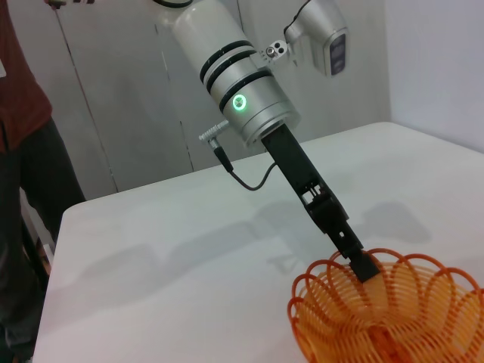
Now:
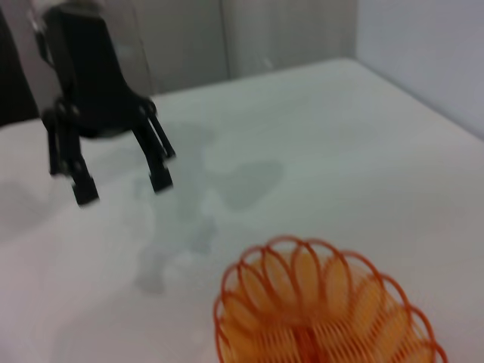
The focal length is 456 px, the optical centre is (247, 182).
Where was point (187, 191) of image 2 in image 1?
[247, 238]
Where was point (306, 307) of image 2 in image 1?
[378, 313]
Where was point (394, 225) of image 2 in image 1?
[455, 247]
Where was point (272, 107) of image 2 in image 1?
[318, 164]
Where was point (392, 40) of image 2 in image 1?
[423, 95]
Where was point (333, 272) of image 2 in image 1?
[400, 276]
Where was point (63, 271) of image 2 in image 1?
[139, 311]
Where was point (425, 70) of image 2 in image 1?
[460, 116]
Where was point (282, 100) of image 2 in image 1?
[326, 158]
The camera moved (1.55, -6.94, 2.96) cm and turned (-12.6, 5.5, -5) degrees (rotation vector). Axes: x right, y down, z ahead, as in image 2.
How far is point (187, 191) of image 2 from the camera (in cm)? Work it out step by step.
Match in image 1: (247, 238)
Lens distortion: small
With the camera's turn undone = (247, 238) rotated by (12.6, -5.5, 5) degrees = (203, 135)
Disparity in y = 135 - 191 = -56 px
Pixels from centre = 135 - 182 = -47 px
Depth = (focal length * move down - pixels from centre * move ahead) / disparity = (456 * (-6.94) - (-47) * 2.96) / (-56) = (-3164.64 - (-139.12)) / (-56) = -3025.52 / (-56) = 54.0 cm
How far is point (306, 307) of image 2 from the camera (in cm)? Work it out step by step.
Match in image 1: (378, 313)
Lens distortion: small
With the camera's turn undone = (378, 313) rotated by (12.6, -5.5, 5) degrees = (321, 216)
Disparity in y = 216 - 307 = -91 px
Pixels from centre = 216 - 182 = 34 px
Depth = (focal length * move down - pixels from centre * move ahead) / disparity = (456 * (-6.94) - 34 * 2.96) / (-91) = (-3164.64 - 100.64) / (-91) = -3265.28 / (-91) = 35.9 cm
